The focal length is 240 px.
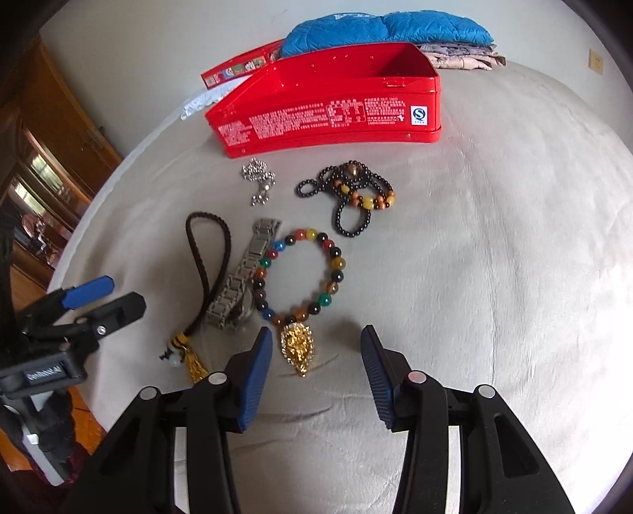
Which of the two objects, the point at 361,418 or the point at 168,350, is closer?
the point at 361,418

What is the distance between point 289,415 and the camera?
0.380ft

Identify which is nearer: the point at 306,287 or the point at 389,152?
the point at 306,287

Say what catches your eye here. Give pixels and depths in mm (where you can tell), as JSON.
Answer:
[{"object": "bead bracelet", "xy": [301, 273]}, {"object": "bed", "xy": [495, 257], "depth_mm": 125}, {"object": "red tin", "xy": [328, 107], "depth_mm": 187}]

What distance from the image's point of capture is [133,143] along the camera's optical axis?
102.6 centimetres

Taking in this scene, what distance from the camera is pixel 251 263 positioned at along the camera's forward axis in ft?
0.555

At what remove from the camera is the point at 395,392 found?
70 mm

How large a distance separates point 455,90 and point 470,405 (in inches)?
15.47

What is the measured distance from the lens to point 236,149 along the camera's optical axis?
0.253m

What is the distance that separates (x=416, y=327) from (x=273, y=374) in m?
0.085

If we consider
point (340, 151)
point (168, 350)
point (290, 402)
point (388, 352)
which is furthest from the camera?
point (340, 151)

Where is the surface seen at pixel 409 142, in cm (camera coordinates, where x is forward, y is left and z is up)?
(19.8, -8.9, 12.3)

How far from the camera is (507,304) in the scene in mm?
110

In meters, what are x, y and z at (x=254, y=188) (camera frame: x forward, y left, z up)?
(0.219, 0.059, 0.079)

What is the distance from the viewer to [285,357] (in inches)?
5.22

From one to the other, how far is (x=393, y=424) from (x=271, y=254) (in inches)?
5.21

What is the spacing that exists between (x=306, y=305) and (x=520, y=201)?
0.608 feet

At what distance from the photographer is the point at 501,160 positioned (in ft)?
0.525
